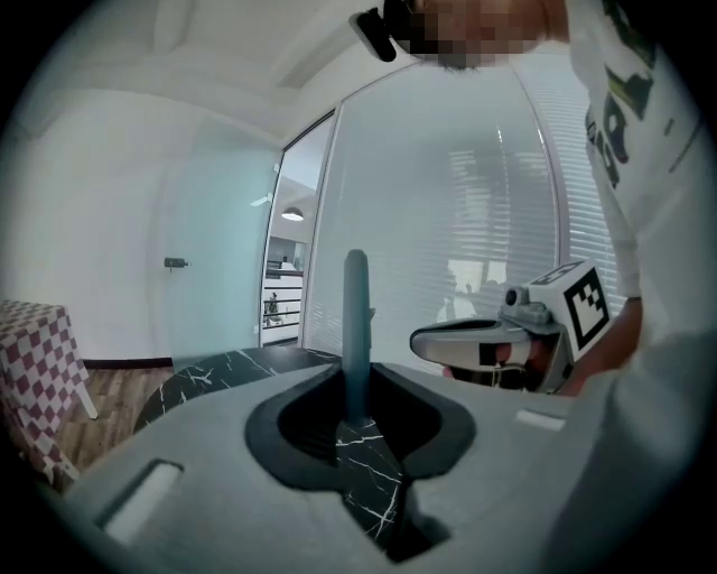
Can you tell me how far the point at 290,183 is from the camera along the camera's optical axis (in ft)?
6.66

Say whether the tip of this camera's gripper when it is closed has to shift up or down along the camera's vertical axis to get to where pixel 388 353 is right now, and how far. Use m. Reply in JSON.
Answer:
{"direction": "down", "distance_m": 0.229}

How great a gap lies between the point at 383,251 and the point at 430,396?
0.65m

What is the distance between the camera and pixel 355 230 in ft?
2.55

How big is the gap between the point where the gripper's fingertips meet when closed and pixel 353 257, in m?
0.07

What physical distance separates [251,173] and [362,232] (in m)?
1.46

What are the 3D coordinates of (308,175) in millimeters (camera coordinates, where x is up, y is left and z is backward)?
(1401, 641, -1896)

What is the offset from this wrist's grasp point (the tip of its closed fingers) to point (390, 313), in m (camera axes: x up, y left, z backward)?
(-0.060, -0.118, -0.549)

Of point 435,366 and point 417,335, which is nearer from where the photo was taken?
point 417,335

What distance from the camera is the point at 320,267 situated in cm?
92.9

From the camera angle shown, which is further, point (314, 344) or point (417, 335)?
point (314, 344)

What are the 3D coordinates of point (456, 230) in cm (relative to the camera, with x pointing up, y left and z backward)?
(18.2, -32.6, -50.4)

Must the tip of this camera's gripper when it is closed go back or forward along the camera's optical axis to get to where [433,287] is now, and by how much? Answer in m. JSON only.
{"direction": "forward", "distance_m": 0.446}

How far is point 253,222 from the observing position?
144.3cm

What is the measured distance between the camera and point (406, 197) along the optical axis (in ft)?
2.02

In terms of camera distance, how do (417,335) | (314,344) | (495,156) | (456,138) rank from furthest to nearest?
(314,344) → (456,138) → (495,156) → (417,335)

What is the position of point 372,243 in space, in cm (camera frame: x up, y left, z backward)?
(17.7, -5.9, -71.6)

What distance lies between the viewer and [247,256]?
146.2cm

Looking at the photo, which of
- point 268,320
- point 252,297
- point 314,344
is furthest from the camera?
point 268,320

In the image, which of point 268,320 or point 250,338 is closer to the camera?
point 250,338

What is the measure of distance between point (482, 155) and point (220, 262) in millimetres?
1890

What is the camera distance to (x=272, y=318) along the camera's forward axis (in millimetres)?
2154

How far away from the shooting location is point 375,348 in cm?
69.7

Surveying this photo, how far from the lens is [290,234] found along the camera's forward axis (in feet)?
12.08

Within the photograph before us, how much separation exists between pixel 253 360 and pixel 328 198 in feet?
2.95

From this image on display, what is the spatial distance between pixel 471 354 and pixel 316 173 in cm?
232.5

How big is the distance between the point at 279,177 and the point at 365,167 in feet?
4.32
